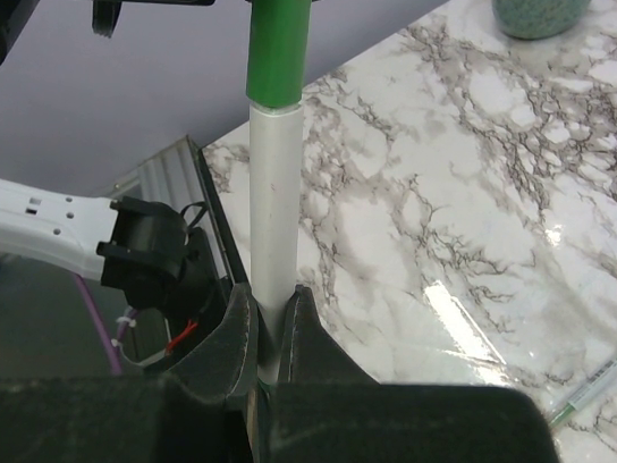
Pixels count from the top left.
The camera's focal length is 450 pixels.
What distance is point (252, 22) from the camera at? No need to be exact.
9 centimetres.

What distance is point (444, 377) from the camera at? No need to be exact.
37 centimetres.

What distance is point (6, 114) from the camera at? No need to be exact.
57 centimetres.

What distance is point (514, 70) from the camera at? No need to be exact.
53 centimetres.

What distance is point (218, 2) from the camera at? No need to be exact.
57 centimetres.

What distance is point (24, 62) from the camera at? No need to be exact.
54 centimetres.

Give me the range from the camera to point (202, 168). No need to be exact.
64 centimetres.

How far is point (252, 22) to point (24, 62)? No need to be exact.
58 centimetres.

